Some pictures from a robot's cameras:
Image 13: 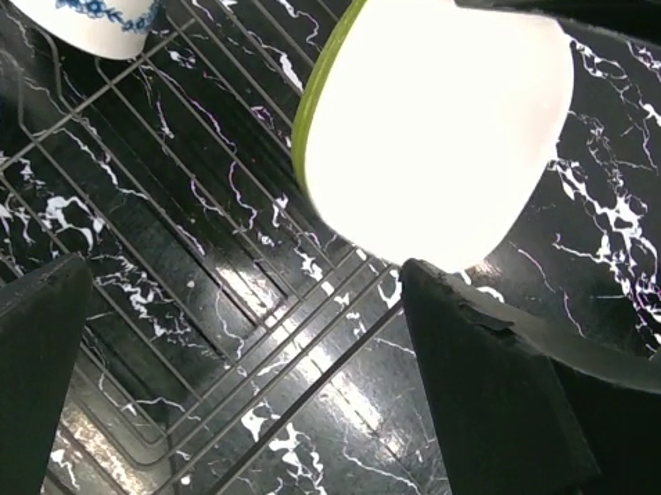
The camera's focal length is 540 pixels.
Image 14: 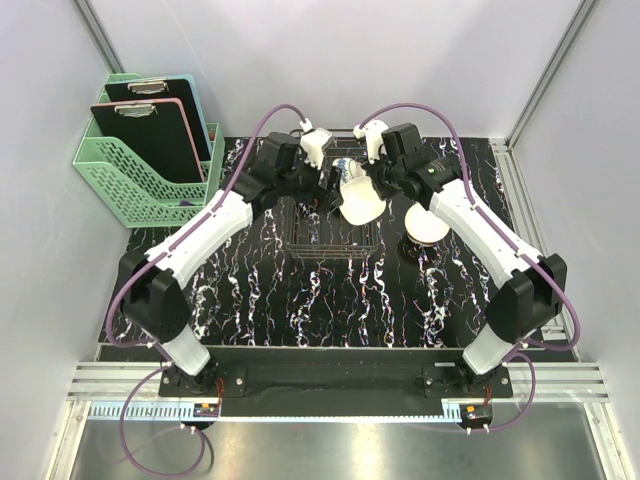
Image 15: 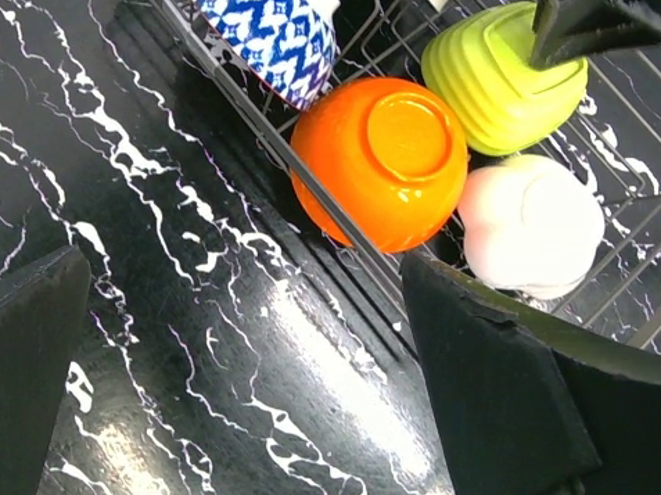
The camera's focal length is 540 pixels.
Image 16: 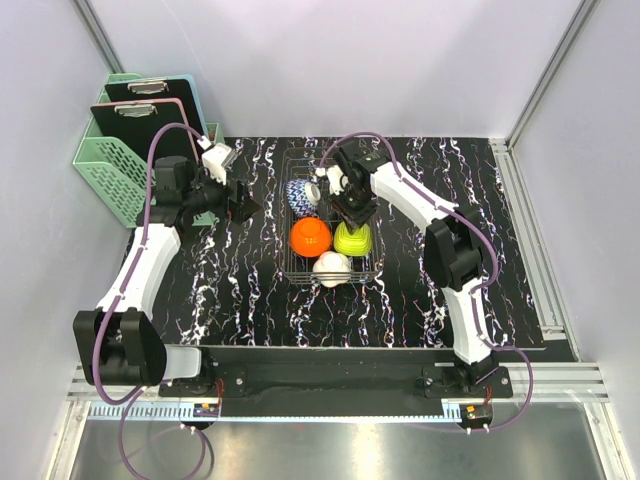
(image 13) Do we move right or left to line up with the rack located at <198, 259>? left
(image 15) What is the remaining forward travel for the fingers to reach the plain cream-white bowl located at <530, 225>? 4.6 inches
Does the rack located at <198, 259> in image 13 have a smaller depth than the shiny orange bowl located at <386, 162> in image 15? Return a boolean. false
